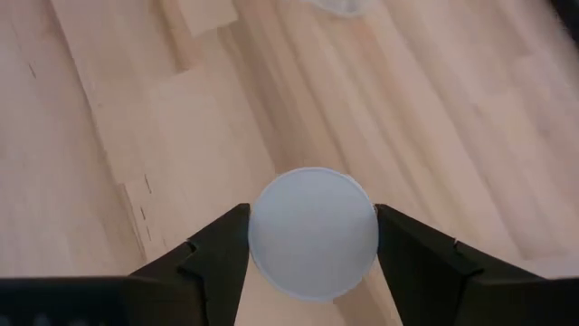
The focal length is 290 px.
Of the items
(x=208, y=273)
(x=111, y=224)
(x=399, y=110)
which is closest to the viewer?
(x=208, y=273)

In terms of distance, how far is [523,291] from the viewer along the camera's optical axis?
4.6 cm

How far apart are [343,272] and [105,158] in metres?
0.200

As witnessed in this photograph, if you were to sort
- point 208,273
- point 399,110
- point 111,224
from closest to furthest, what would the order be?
1. point 208,273
2. point 111,224
3. point 399,110

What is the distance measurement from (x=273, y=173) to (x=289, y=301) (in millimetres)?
91

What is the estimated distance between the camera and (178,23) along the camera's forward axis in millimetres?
238

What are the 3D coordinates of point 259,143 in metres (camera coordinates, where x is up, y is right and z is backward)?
(0.017, -0.022, -0.223)

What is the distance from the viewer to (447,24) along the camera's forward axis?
24.7 cm

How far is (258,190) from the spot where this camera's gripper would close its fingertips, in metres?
0.113

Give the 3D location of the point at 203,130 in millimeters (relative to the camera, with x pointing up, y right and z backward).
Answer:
(27, -65, -224)

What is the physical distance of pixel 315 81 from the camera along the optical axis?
0.233 m

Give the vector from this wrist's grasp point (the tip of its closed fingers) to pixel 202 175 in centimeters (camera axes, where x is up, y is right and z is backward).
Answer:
(1.2, -7.4, -10.9)

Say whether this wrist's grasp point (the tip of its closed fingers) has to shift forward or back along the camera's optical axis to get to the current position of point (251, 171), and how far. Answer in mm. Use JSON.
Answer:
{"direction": "forward", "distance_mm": 111}

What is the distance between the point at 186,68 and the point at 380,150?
165mm

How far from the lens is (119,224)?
210 mm

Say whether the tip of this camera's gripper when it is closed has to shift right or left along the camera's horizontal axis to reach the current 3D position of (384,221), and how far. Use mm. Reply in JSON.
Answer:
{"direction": "right", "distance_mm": 20}

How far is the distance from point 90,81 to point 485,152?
31.6 cm

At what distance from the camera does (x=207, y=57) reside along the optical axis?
234 millimetres

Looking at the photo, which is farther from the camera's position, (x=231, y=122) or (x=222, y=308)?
(x=231, y=122)

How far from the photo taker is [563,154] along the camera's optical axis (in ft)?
0.762

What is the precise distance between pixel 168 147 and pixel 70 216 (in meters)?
0.085

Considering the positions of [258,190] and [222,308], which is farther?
[258,190]

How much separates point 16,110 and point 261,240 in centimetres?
24.2

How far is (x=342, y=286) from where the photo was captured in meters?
0.099

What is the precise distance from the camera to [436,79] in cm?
23.8

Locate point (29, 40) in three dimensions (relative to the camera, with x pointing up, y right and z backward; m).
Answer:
(0.100, -0.206, -0.231)
